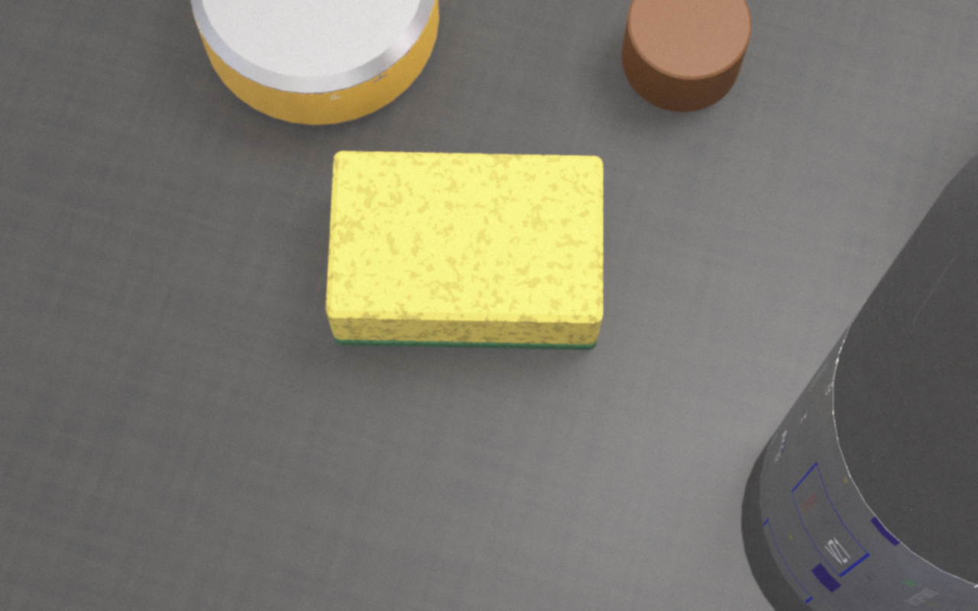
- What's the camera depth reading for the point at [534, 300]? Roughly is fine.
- 543 mm.
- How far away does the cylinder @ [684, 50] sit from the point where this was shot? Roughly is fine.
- 576 mm.
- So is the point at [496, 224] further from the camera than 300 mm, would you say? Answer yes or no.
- Yes.
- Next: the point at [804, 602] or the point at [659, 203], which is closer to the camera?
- The point at [804, 602].
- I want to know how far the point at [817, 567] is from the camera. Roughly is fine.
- 472 mm.
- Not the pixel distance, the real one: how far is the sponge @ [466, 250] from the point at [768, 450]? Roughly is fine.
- 116 mm.
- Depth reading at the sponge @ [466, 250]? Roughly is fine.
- 548 mm.
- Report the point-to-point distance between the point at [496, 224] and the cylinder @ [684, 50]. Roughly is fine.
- 92 mm.
